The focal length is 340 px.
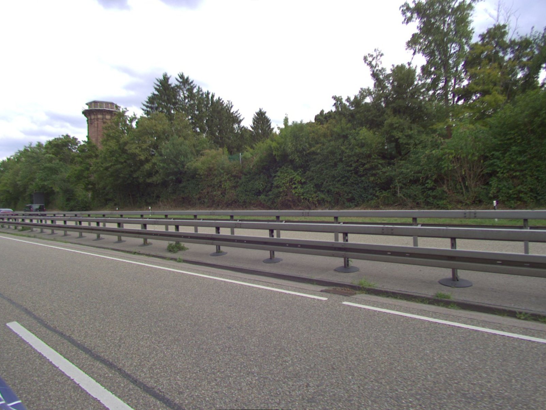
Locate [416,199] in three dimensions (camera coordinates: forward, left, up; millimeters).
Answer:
(22949, -9452, 349)

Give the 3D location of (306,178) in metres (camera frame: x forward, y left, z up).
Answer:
(28.97, -2.85, 2.16)

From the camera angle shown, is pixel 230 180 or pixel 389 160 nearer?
pixel 389 160

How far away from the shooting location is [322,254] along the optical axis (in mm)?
7107

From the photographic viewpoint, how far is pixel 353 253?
6.68 meters

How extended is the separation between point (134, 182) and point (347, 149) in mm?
29568

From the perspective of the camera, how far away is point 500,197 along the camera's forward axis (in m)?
20.2

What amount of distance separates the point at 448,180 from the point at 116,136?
39.8 m

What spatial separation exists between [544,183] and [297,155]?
1579 cm

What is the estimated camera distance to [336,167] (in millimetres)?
26755

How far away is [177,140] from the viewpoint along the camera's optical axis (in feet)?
141

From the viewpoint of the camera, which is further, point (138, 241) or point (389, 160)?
point (389, 160)

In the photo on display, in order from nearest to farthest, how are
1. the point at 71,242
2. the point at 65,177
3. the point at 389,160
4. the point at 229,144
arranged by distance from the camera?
the point at 71,242, the point at 389,160, the point at 229,144, the point at 65,177

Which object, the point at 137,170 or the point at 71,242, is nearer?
the point at 71,242

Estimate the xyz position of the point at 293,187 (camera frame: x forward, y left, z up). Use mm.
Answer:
(28260, -1697, 1434)

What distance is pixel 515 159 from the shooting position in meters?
19.2

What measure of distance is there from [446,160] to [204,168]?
23.1 metres

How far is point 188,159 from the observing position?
1653 inches

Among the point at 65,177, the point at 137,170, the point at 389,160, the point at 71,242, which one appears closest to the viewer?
the point at 71,242

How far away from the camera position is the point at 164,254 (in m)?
9.93

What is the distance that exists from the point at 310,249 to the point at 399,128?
63.6ft

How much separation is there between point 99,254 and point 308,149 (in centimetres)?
2074

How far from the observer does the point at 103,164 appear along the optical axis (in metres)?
44.1
